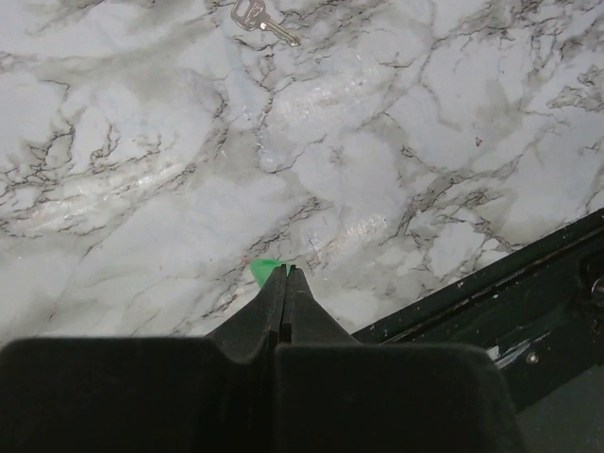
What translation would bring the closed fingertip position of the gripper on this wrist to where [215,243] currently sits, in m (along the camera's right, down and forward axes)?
(-0.060, -0.010, 0.127)

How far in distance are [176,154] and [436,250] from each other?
0.741 feet

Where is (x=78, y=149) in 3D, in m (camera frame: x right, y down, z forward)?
(-0.153, -0.055, 0.248)

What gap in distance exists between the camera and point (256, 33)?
268 mm

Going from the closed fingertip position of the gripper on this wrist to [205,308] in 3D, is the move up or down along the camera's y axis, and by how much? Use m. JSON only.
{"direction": "down", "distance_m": 0.039}

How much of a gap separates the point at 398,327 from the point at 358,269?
0.218ft

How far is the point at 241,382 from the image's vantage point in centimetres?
4.6

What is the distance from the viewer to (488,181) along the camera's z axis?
1.069 feet

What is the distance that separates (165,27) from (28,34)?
8.4cm

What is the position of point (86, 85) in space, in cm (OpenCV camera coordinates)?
(-14.7, -9.8, 24.6)

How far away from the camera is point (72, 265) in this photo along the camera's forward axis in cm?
25.4

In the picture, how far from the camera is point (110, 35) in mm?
247

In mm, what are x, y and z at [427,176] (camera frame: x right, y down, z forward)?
(104, -46, 311)

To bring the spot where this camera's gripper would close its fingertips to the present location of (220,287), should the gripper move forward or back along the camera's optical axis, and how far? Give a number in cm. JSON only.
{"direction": "forward", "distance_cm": 13.0}

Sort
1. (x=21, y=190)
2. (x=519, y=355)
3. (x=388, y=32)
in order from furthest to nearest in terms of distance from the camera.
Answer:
(x=519, y=355)
(x=388, y=32)
(x=21, y=190)

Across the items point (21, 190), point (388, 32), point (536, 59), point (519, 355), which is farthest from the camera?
point (519, 355)

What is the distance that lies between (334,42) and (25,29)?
20.8 centimetres

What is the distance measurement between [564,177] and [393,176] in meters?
0.18

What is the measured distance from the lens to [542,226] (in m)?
0.34

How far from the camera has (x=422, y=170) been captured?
310 mm

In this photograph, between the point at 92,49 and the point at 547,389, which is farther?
the point at 547,389

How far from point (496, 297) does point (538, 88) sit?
0.636 ft

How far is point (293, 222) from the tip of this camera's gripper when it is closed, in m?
0.14

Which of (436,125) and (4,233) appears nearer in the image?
(4,233)

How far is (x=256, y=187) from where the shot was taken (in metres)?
0.28

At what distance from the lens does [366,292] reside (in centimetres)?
30.8
